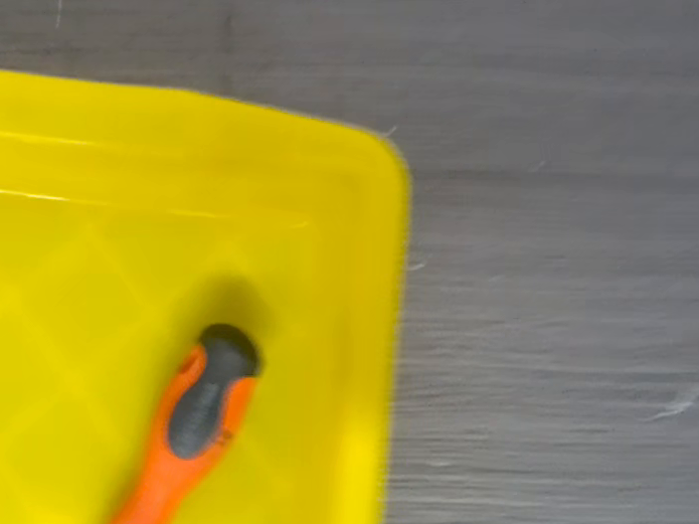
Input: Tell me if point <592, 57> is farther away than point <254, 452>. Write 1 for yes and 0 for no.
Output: 1
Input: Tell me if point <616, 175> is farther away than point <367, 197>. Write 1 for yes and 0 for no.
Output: 1
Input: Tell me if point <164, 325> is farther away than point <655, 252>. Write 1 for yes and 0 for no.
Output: 0
